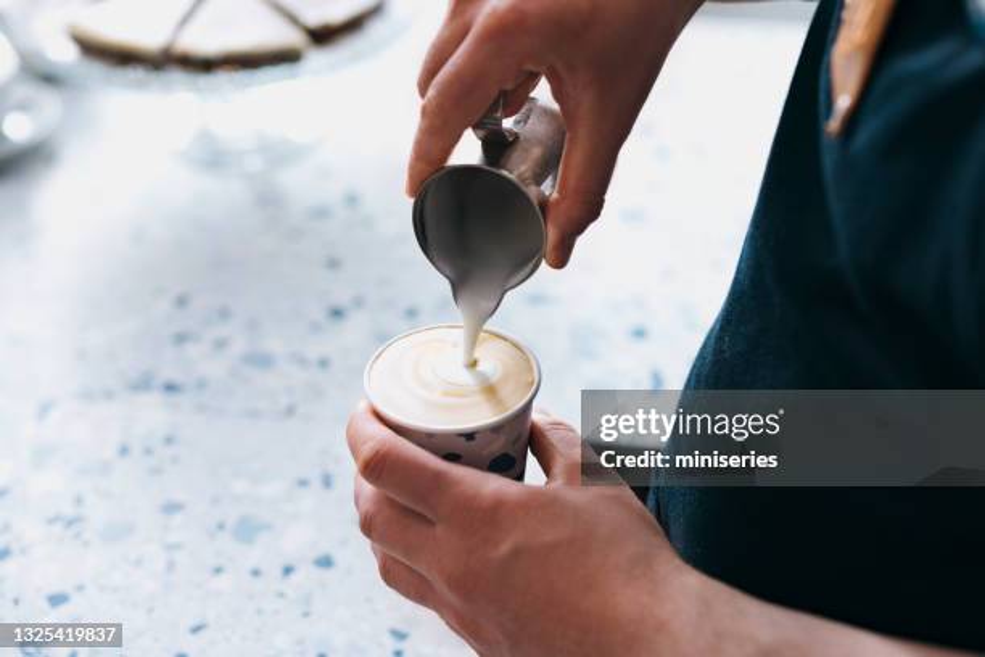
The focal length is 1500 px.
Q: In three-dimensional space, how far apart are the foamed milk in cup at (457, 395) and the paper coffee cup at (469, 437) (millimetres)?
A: 26 millimetres
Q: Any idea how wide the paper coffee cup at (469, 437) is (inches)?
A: 3.1 inches
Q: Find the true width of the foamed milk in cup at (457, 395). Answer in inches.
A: 3.0 inches
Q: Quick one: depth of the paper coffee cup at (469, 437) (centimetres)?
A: 65.6 centimetres
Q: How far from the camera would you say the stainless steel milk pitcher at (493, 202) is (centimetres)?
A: 66.7 centimetres
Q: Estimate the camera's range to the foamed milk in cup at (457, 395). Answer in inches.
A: 26.6 inches
